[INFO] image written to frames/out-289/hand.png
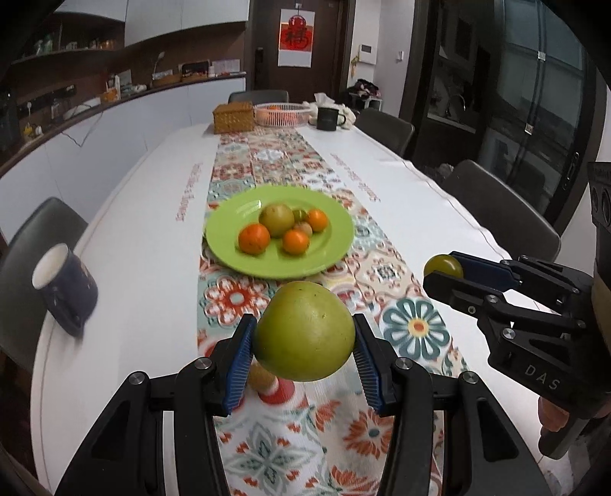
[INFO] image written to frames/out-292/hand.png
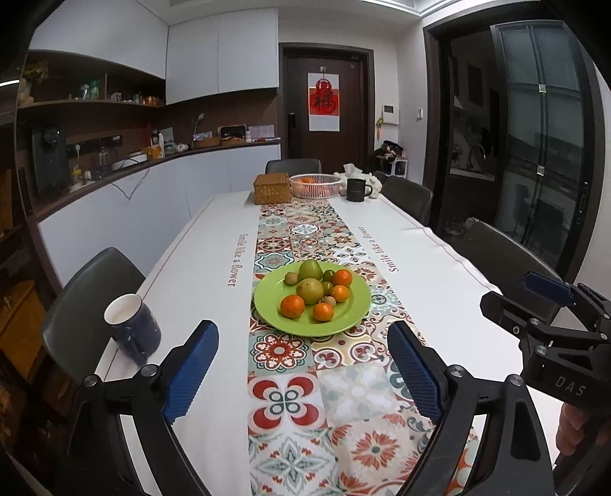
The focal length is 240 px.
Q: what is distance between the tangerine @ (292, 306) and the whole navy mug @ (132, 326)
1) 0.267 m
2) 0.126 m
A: 1
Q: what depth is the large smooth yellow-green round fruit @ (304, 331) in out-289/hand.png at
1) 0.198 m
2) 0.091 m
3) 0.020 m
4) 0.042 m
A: 2
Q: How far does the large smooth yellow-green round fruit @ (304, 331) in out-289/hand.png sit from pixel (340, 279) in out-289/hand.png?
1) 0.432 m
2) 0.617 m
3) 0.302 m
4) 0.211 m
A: 4
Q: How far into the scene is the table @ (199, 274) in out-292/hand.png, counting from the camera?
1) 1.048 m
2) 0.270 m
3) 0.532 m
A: 3
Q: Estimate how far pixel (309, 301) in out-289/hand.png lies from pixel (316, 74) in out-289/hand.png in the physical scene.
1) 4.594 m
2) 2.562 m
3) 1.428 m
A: 2
